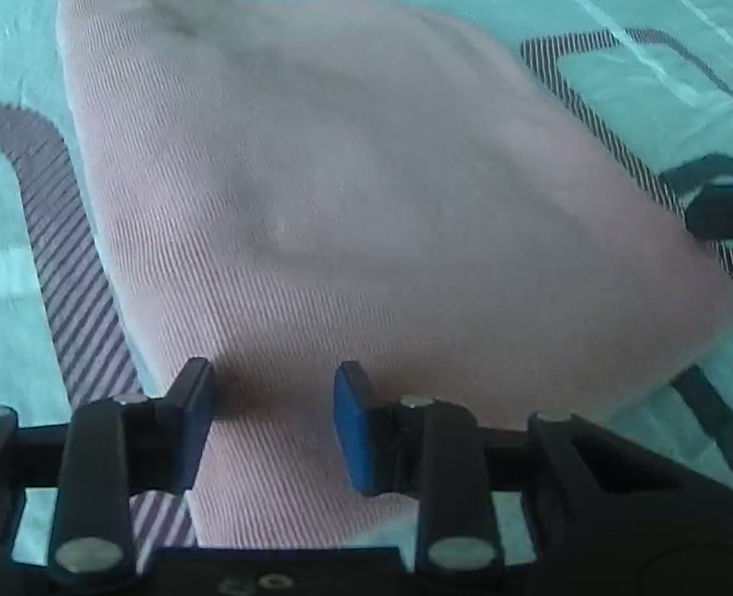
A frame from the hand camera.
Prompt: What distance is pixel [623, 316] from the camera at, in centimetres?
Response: Approximately 22.5 cm

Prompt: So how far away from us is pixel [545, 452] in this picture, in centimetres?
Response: Approximately 9.1 cm

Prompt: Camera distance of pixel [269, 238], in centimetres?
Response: Approximately 19.8 cm

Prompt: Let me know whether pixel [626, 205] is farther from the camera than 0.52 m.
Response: No

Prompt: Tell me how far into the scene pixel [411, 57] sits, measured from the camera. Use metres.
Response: Approximately 0.311 m

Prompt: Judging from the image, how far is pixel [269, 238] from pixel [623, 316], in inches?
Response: Approximately 5.2 in

